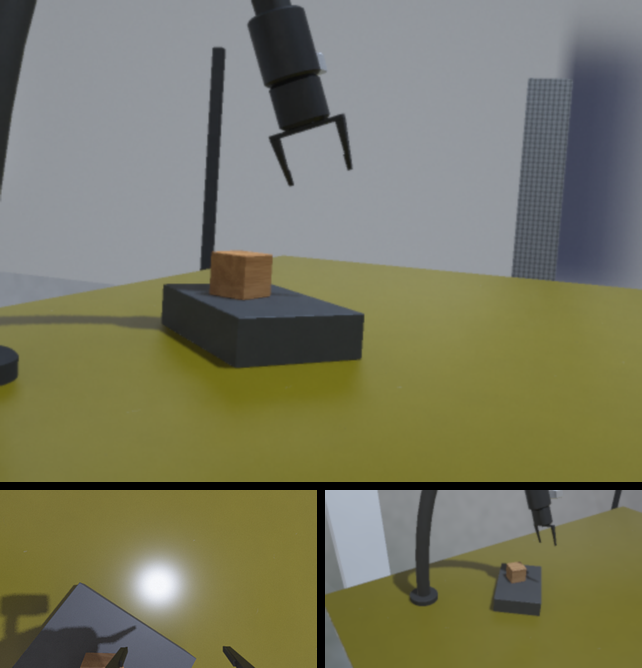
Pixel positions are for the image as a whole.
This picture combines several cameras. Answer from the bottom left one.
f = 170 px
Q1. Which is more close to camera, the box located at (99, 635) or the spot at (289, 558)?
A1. the box located at (99, 635)

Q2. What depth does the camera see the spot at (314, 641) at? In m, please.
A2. 0.43 m

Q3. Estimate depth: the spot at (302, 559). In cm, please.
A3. 44 cm

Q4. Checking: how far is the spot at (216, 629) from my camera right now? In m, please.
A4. 0.35 m

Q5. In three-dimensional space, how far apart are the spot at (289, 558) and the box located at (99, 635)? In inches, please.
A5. 19 in

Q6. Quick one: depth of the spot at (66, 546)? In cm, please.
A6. 28 cm

